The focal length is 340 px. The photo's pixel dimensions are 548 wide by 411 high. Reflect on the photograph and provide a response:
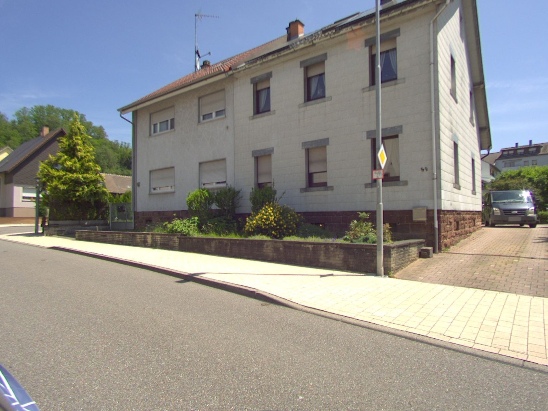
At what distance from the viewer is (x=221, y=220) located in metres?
13.3

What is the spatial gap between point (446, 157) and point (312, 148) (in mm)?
4478

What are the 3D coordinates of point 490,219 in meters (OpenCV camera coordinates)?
(11.29, 0.69, 17.87)

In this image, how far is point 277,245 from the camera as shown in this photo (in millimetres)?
9204

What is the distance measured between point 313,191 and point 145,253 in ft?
20.0

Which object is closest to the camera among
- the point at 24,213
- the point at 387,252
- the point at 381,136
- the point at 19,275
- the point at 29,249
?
the point at 387,252

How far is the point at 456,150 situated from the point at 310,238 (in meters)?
6.34

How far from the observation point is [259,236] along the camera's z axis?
10516 mm

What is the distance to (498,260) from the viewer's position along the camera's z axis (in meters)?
8.25

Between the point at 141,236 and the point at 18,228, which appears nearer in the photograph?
the point at 141,236

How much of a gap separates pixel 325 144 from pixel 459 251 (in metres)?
5.34

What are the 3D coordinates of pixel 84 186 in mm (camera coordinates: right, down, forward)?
(-10944, -1040, 19602)

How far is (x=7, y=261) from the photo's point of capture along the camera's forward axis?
10329mm

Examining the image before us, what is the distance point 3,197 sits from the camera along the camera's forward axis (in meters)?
35.5

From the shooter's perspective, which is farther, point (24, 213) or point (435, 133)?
point (24, 213)

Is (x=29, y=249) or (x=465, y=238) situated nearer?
(x=465, y=238)

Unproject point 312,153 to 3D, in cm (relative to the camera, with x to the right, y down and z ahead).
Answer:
(141, -186, 1260)

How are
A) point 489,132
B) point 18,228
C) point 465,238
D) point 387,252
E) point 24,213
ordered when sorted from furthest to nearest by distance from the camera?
point 24,213
point 18,228
point 489,132
point 465,238
point 387,252

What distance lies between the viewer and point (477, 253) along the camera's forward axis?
30.4 ft

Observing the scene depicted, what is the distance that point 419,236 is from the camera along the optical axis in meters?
10.1

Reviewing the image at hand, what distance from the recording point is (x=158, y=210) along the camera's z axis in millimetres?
17953

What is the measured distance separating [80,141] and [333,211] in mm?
16549

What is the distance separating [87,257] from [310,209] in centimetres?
766
